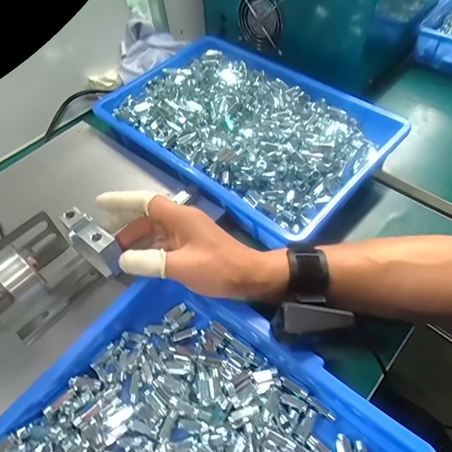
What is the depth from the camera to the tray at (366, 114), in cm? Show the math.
Opposite edges: (169, 58), (352, 195)
Real span across the line of sight ≈ 31.5 cm
Span in the image = √((352 - 169)² + (195 - 58)²) = 229 px
Focal length ≈ 360 px
Distance = focal length × real span / span in the image = 360 × 31.5 / 229 = 49.5 cm
